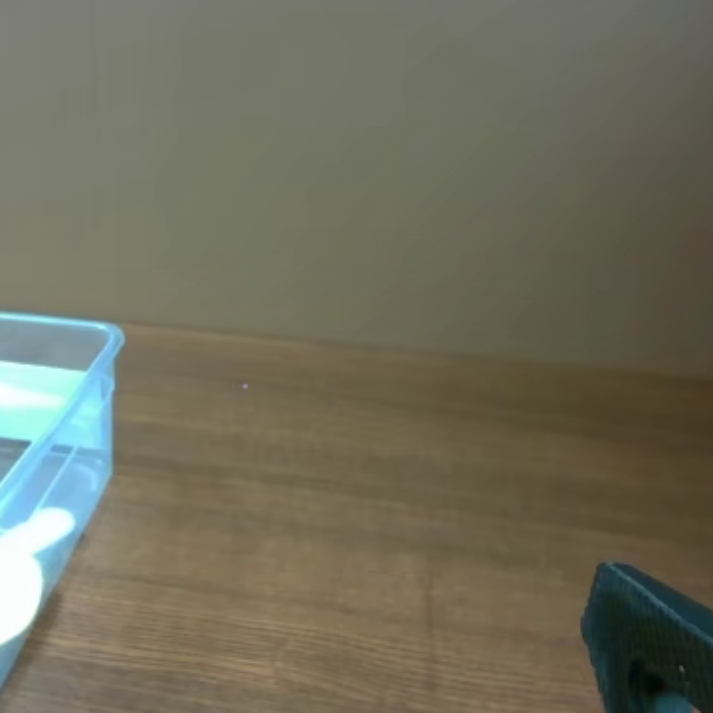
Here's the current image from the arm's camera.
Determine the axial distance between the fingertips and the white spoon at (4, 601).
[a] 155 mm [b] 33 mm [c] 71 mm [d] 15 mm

[a] 155 mm

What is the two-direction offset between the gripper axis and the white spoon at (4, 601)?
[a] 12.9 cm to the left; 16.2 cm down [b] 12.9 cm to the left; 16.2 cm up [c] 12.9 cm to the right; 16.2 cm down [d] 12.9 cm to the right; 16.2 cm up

[a] 12.9 cm to the left; 16.2 cm down

